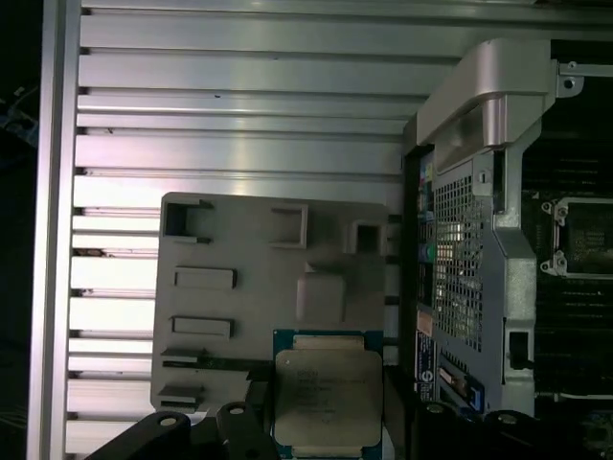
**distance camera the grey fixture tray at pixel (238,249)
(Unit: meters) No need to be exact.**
0.36 meters

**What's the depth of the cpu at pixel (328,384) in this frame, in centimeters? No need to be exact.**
15 centimeters

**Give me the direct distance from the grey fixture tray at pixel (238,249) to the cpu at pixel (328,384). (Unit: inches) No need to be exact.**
9 inches

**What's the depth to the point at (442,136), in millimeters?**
283 millimeters

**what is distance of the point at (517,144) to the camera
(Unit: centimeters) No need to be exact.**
22 centimeters

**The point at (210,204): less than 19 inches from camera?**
yes

